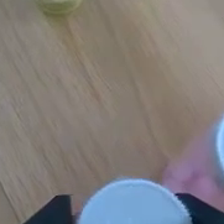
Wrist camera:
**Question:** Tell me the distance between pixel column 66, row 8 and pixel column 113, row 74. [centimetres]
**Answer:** Straight line: 3cm.

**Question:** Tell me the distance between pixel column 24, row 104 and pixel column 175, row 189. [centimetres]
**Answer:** Straight line: 7cm.

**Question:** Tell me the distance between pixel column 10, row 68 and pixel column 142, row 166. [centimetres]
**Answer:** Straight line: 6cm.

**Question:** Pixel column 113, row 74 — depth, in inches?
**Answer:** It's roughly 6in from the lens.

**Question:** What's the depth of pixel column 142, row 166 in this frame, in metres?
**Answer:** Around 0.15m.

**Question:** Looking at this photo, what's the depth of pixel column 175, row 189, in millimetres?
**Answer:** It's roughly 148mm from the lens.

